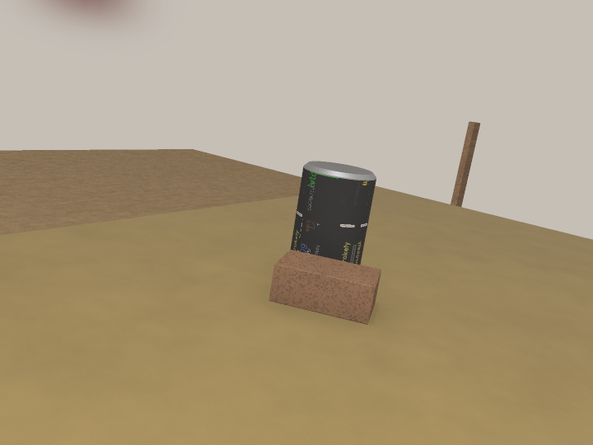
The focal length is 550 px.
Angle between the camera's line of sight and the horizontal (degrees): 14 degrees
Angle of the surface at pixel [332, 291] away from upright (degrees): 0 degrees
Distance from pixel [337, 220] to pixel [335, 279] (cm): 9 centimetres
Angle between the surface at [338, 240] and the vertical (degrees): 0 degrees
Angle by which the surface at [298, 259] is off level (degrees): 0 degrees
